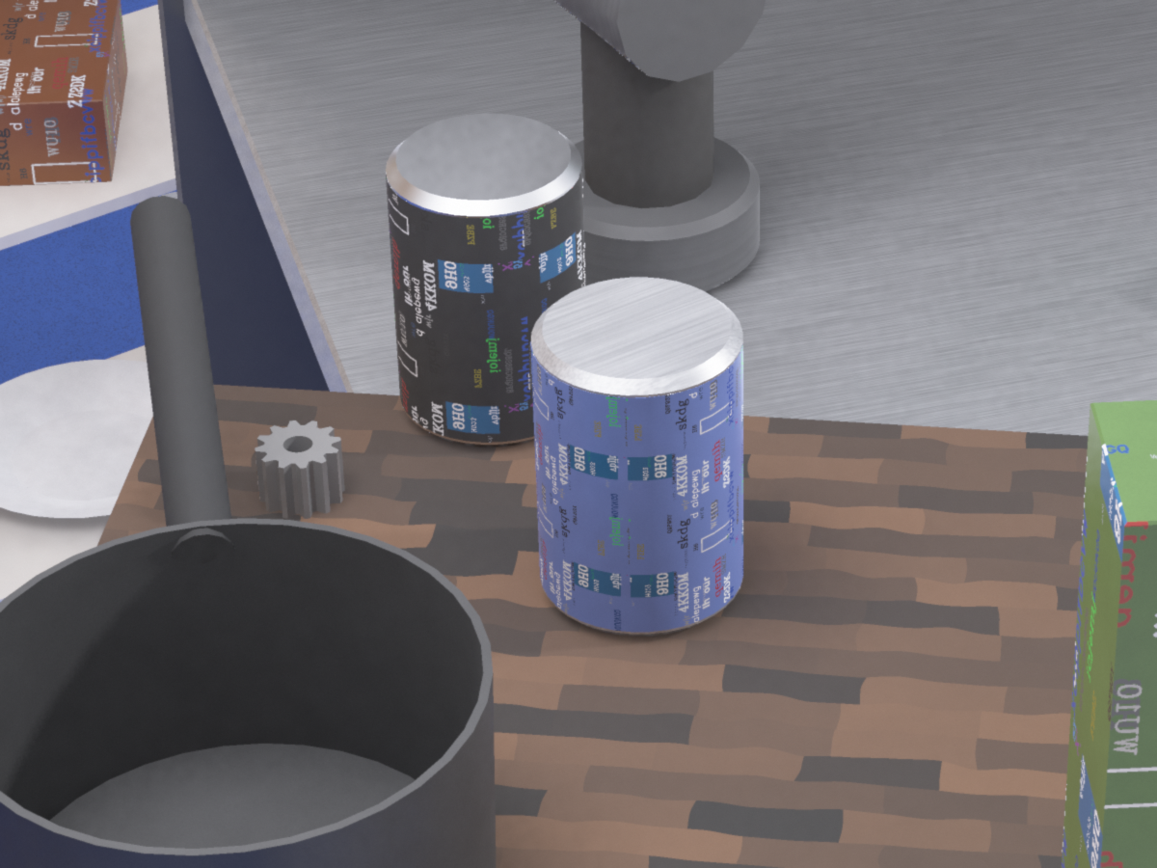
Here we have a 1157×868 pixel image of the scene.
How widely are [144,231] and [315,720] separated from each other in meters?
0.20

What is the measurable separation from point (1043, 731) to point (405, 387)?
0.30 metres

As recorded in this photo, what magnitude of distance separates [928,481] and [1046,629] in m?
0.10

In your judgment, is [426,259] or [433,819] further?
[426,259]

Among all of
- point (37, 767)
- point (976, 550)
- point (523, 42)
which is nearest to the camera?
point (37, 767)

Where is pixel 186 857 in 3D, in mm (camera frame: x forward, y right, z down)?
(1069, -115, 124)

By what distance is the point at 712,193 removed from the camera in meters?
1.50

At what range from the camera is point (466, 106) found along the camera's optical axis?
1.63m

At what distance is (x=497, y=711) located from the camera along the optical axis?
4.178 ft

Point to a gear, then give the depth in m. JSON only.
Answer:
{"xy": [300, 469], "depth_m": 1.360}

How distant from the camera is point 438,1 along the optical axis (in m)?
1.72

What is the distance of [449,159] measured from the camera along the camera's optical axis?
4.503 feet

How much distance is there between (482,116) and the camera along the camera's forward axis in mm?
1400

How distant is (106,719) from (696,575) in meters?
0.21

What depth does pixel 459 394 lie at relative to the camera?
139.2 cm

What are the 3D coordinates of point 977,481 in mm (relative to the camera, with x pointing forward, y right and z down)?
(1381, 151, 18)

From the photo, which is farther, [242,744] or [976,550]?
[976,550]

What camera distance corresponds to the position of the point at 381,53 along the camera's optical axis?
1.68 meters
